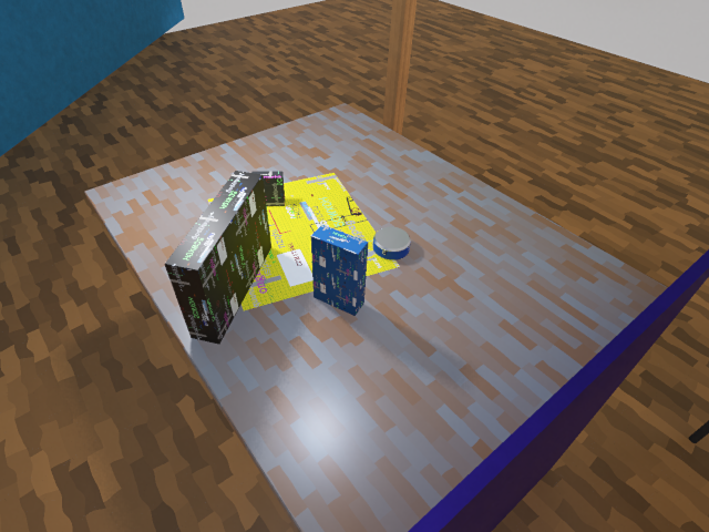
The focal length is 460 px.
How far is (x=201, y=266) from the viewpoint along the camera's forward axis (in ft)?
2.371

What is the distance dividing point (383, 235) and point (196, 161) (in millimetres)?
636

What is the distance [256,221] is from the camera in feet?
3.040

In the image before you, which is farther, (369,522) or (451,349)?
(451,349)

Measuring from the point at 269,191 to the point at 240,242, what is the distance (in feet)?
0.984

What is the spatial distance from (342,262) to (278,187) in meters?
0.389

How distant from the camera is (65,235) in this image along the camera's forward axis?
7.832 feet

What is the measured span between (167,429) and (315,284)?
3.617ft

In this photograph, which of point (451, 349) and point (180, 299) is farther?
point (451, 349)

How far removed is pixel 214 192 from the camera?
1203 millimetres

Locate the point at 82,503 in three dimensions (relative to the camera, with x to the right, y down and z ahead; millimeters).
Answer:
(-887, 775, 1454)

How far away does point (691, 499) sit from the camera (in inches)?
61.07

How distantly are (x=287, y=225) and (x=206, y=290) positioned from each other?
0.390 meters

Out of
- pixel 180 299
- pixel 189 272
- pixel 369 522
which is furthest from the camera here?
pixel 180 299

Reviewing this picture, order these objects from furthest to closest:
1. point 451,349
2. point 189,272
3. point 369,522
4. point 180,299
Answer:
1. point 451,349
2. point 180,299
3. point 189,272
4. point 369,522

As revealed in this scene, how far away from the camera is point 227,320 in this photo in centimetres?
87.0

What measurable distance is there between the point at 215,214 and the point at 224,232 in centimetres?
5.4

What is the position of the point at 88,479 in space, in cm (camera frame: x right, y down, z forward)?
(-90.2, 72.1, 150.8)

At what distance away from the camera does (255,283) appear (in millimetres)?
970

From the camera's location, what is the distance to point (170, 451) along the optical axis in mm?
1587

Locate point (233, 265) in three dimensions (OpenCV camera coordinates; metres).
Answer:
(-0.228, -0.002, 0.849)

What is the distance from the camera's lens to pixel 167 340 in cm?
192.5
